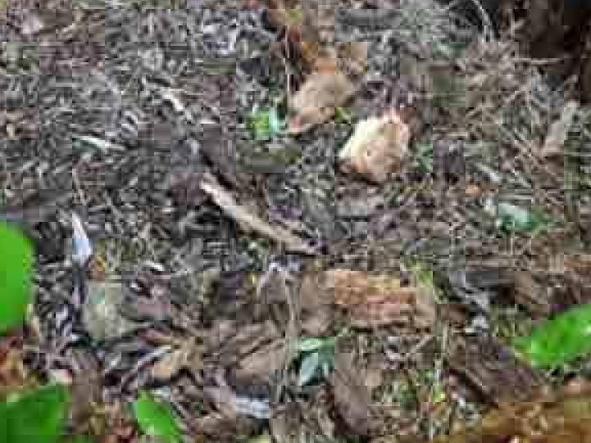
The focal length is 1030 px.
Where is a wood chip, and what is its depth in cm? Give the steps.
Location: (372, 299)
Endpoints: (303, 281), (431, 315)
Span in the image = √((431 - 303)² + (315 - 281)²) = 132 px
True span ≈ 7.0 cm
Depth = focal length · true span / span in the image = 1030 · 7.0 / 132 = 54.6 cm
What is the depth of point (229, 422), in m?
0.505
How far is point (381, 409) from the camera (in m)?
0.510
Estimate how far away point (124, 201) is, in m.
0.566
